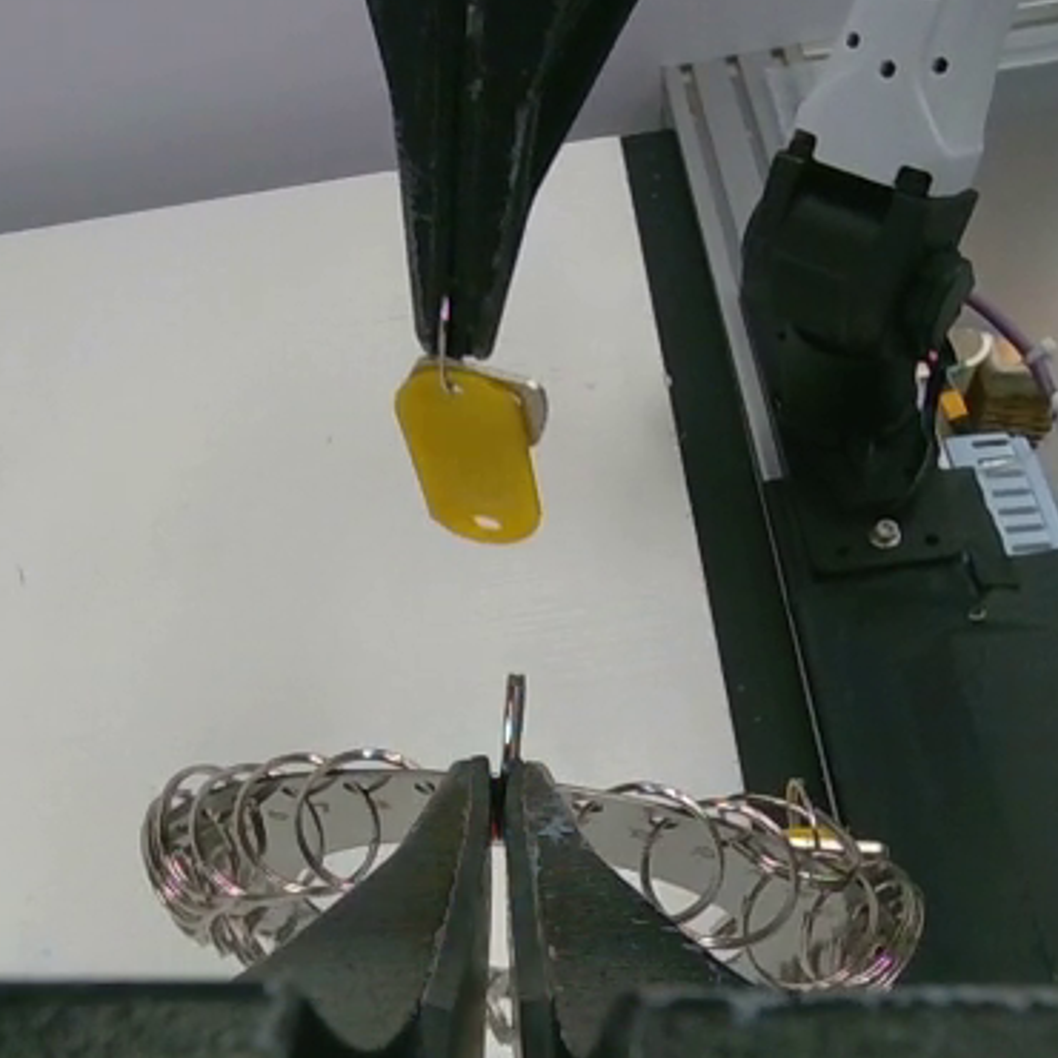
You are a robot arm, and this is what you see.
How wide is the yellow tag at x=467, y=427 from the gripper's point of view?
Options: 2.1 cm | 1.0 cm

2.1 cm

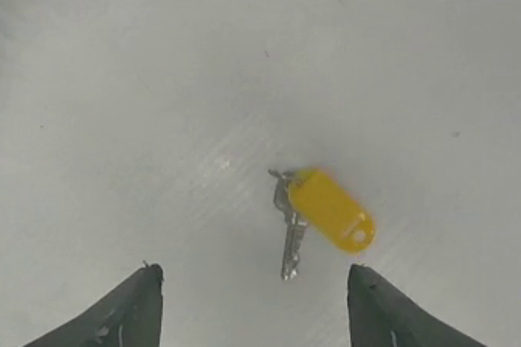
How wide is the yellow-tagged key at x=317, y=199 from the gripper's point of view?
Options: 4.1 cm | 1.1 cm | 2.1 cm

2.1 cm

